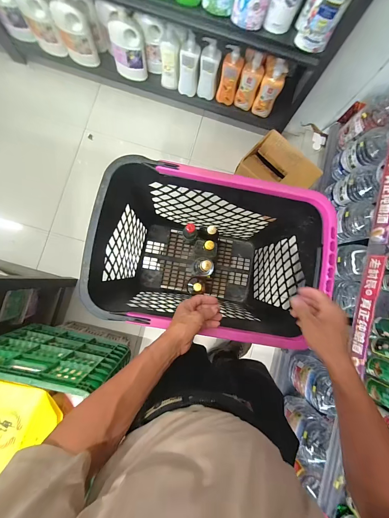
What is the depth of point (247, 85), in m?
1.05
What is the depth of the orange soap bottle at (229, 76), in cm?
106.6
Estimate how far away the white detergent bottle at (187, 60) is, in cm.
107.9
